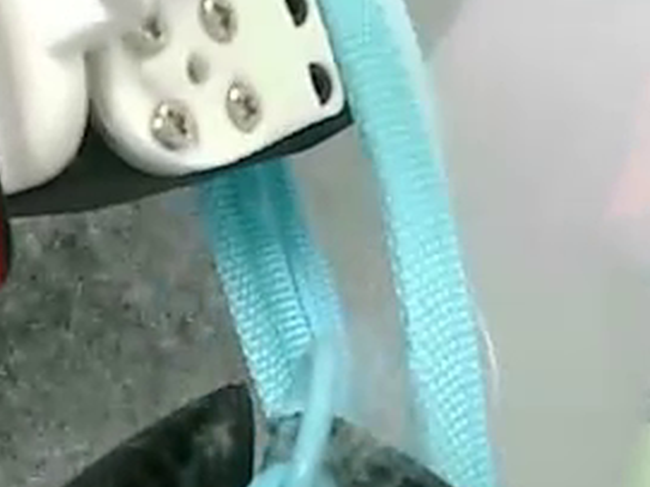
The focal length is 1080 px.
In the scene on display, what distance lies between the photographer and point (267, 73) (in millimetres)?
127

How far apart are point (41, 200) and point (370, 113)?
44 millimetres

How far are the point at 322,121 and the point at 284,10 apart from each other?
0.01 m

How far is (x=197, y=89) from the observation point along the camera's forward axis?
0.388 ft

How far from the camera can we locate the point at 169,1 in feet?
0.38

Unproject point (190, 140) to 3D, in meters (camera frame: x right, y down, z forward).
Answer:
(-0.014, -0.011, 0.117)

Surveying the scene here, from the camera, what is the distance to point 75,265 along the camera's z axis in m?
0.25

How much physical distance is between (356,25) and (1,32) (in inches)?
1.97

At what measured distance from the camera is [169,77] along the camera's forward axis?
0.379ft

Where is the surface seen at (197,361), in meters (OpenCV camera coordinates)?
(-0.029, 0.027, 0.251)

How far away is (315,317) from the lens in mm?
139

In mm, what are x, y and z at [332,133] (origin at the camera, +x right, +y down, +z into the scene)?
(1, -14, 140)

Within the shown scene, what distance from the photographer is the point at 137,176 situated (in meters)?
0.12

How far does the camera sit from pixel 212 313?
0.830 ft

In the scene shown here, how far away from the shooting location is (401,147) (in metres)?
0.14

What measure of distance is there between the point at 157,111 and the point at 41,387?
5.60 inches

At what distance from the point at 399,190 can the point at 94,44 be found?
43 millimetres
